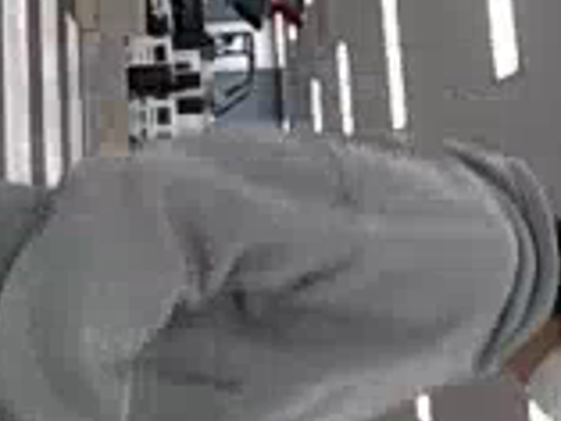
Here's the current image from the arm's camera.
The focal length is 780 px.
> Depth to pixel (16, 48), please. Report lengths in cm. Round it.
419 cm.
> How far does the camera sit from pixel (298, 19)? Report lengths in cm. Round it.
Depth: 670 cm.
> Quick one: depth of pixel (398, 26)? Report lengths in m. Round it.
About 6.49 m from the camera.
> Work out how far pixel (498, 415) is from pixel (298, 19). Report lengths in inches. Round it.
The distance is about 140 in.
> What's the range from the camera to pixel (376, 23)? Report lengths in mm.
7283 mm.
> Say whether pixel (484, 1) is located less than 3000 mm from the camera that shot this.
no
